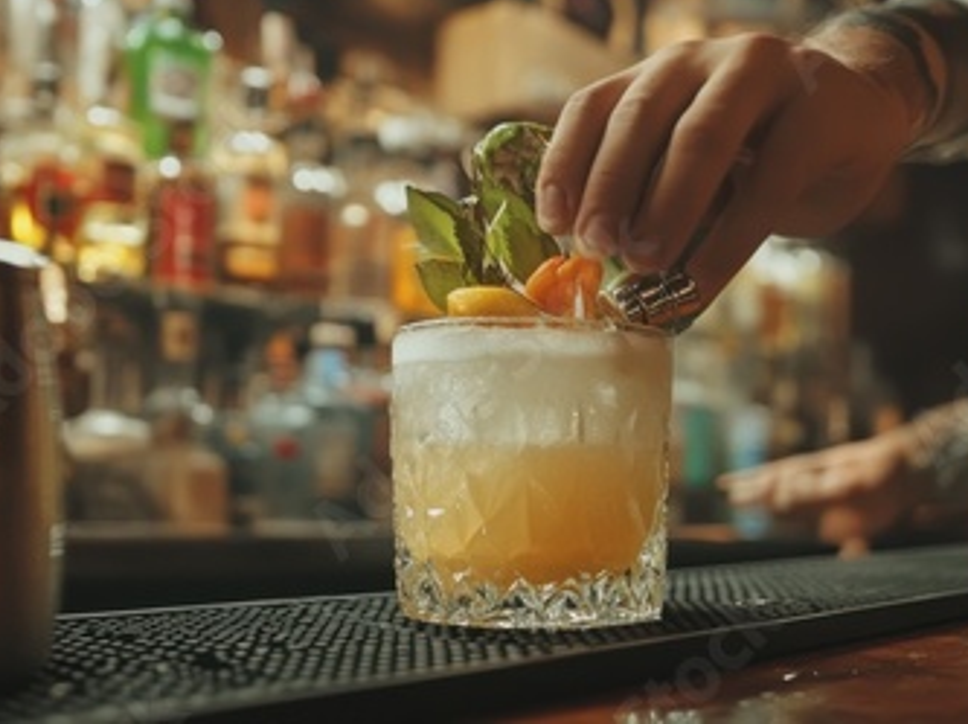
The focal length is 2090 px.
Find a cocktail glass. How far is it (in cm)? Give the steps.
Position in the image: (530, 472)
Endpoints: (524, 318), (536, 626)
Size in the image = sqrt((536 - 524)^2 + (626 - 318)^2) = 308 px
Real size: about 10.9 cm
Depth = focal length * real size / size in the image = 2090 * 10.9 / 308 = 74.0 cm
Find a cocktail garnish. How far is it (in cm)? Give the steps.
Position in the image: (486, 222)
Endpoints: (446, 309), (521, 123)
Size in the image = sqrt((521 - 446)^2 + (309 - 123)^2) = 201 px
Real size: about 7.3 cm
Depth = focal length * real size / size in the image = 2090 * 7.3 / 201 = 75.9 cm
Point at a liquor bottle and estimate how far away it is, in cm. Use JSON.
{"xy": [106, 135], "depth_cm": 173.0}
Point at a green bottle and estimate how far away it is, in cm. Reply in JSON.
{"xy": [170, 62], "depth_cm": 174.3}
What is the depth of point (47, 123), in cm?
167.3
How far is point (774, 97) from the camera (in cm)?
78.3
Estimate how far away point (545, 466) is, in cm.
73.7
